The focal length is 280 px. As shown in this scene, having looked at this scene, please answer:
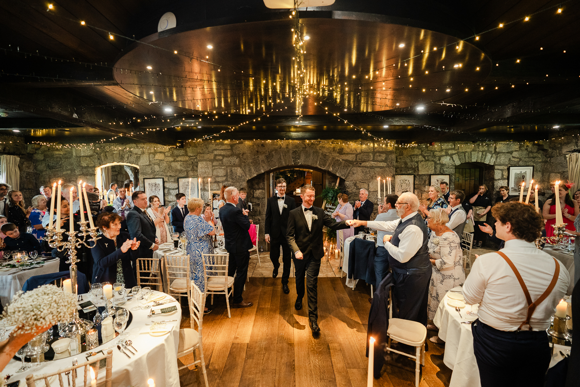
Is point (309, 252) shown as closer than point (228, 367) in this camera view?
No

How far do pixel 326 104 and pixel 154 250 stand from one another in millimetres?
3652

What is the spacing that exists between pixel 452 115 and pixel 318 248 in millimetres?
4172

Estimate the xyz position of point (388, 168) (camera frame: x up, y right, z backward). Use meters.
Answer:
(0.69, 2.73, -7.83)

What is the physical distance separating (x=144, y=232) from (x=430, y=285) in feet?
13.0

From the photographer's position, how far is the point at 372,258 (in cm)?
460

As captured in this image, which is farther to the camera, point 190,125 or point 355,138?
point 355,138

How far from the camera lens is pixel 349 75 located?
3.14 m

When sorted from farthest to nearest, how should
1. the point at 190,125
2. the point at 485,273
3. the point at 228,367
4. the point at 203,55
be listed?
the point at 190,125
the point at 228,367
the point at 203,55
the point at 485,273

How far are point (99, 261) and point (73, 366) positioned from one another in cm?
178

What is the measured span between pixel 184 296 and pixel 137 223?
1245mm

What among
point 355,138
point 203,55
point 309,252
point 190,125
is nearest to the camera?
point 203,55

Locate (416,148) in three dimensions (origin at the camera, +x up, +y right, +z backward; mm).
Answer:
(1313, 3727, -8344)

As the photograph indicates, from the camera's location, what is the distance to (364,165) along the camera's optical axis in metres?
7.83

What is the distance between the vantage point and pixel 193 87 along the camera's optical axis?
3537 millimetres

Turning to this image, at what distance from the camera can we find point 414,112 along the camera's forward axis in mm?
5691

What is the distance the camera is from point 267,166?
306 inches

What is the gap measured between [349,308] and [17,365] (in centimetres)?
367

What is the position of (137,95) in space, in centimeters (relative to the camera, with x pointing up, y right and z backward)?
(134, -210, -389)

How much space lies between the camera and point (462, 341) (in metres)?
2.30

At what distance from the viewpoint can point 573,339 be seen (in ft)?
4.25

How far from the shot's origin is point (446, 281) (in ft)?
10.7
